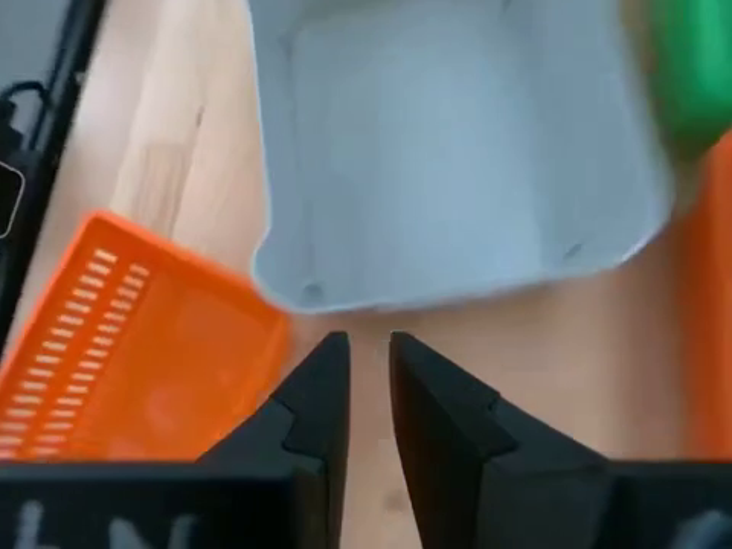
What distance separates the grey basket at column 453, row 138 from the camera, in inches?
around 9.9 in
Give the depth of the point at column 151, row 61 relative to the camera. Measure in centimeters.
around 29.5 cm
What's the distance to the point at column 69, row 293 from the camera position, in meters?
around 0.220 m
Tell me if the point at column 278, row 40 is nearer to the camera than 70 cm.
yes
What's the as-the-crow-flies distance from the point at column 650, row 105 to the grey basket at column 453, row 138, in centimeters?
around 9.1 cm
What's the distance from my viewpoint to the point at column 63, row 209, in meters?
around 0.281 m
